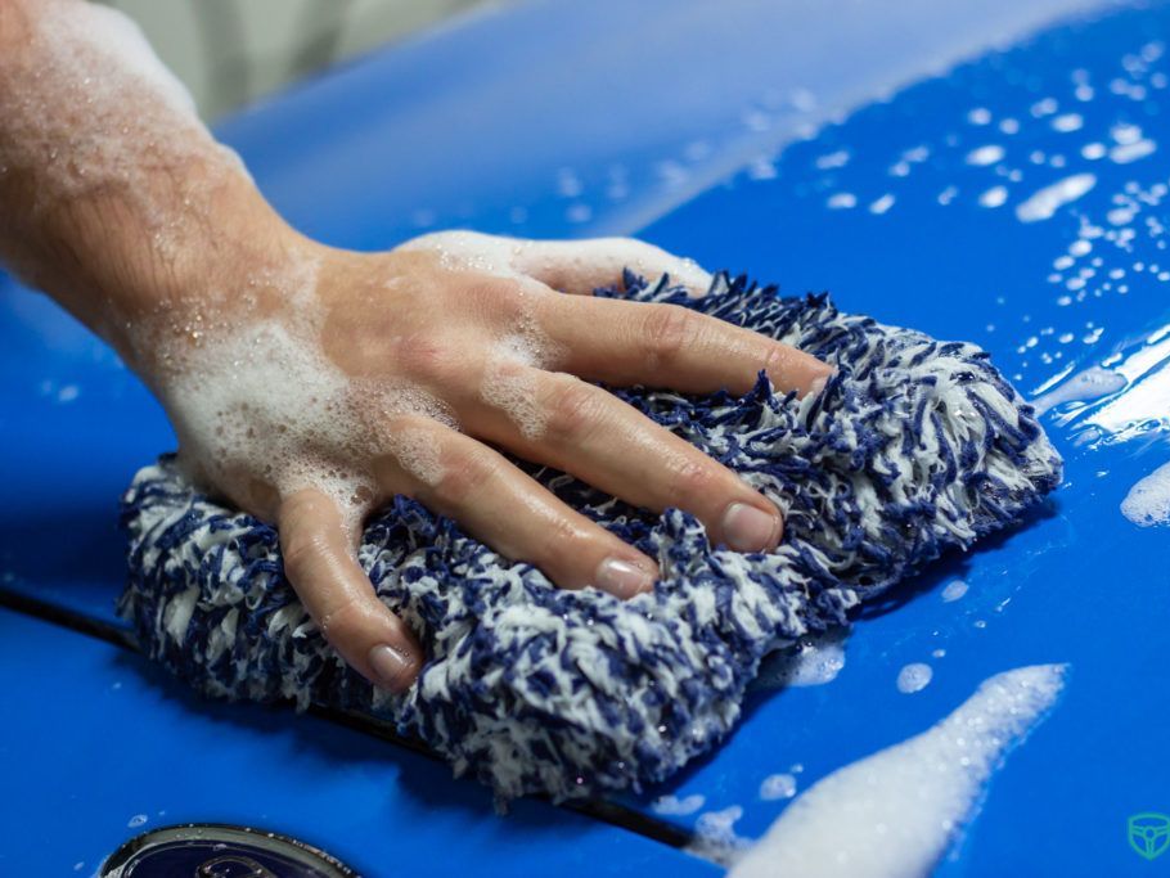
Query: distance camera the blue and white microfiber mitt at [586, 644]
Result: 464 millimeters
Query: Need to know how long the blue and white microfiber mitt at [586, 644] is before moving on.
Result: 230 millimeters
